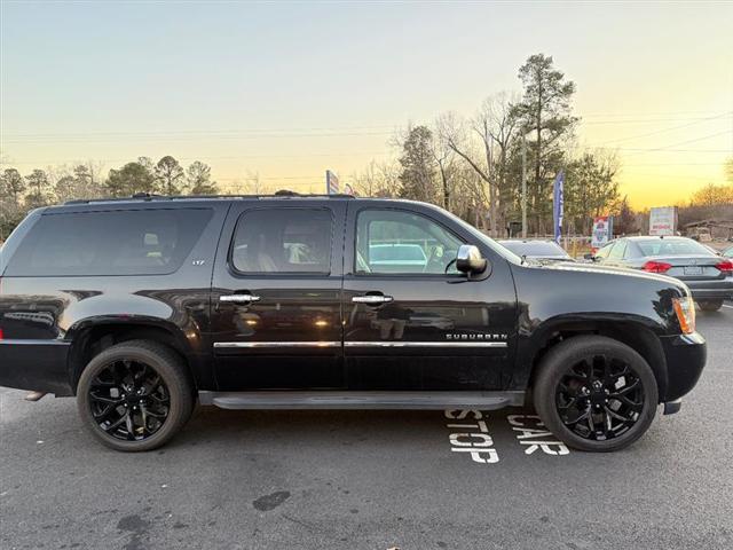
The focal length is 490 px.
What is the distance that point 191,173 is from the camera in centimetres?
6712

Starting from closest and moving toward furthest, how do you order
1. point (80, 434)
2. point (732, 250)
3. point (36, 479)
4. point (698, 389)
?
point (36, 479) → point (80, 434) → point (698, 389) → point (732, 250)

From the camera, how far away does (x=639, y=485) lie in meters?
3.08

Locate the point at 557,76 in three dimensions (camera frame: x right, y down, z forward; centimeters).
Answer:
(1762, -1836, 4525)

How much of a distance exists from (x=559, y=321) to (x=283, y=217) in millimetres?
2161

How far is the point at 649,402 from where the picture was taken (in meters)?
3.46

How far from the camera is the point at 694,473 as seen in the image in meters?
3.21

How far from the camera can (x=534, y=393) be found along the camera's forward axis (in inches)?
142

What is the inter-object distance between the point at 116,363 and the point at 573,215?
5734cm

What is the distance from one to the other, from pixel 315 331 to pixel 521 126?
158ft

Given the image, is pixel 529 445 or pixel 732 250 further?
pixel 732 250

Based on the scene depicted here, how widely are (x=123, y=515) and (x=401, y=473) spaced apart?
5.58 feet

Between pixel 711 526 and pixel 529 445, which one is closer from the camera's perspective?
pixel 711 526

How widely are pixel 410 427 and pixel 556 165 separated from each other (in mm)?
47645

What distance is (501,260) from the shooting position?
140 inches

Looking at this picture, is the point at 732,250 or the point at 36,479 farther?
the point at 732,250

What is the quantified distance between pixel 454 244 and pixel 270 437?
6.87 feet

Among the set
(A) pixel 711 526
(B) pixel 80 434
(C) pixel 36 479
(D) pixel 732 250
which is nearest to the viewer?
(A) pixel 711 526

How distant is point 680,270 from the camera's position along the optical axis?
8.72 metres

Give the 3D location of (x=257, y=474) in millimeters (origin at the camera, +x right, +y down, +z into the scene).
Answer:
(-737, 1346, 3299)

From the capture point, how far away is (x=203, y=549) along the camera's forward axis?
8.27 feet

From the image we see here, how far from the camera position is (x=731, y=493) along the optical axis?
2.96m

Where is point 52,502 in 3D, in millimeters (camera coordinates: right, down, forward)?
(-1929, 1395, 3006)
